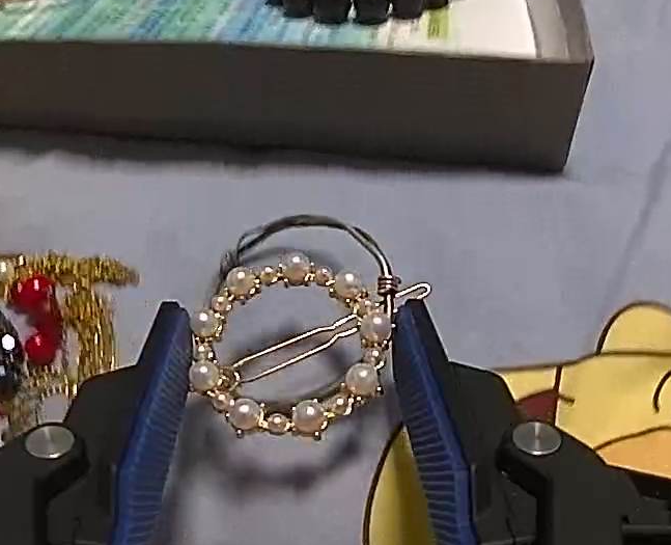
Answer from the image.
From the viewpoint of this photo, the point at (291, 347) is 0.136 m away.
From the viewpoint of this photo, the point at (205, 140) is 0.184 m away.
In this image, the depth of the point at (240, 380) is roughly 0.133 m.
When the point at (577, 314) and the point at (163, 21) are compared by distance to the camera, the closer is the point at (577, 314).
